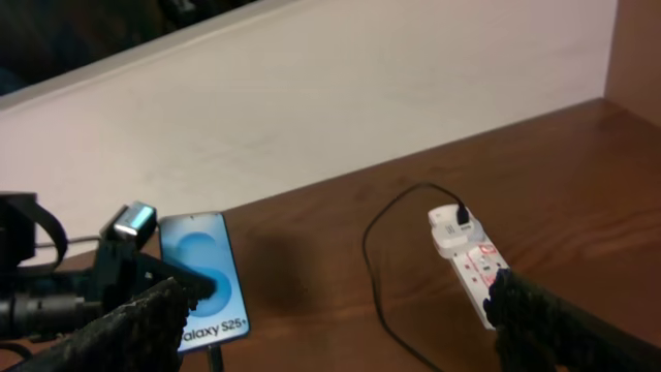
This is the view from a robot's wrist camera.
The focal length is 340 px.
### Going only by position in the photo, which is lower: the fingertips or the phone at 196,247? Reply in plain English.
In the photo, the fingertips appear lower than the phone at 196,247.

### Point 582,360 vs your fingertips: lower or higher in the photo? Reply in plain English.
Point 582,360 is lower in the photo.

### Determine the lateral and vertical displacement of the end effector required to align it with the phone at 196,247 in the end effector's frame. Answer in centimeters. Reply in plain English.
It's 15.1 centimeters left and 15.2 centimeters down in the gripper's frame.

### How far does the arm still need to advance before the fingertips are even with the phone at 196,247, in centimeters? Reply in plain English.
Something like 24.4 centimeters.

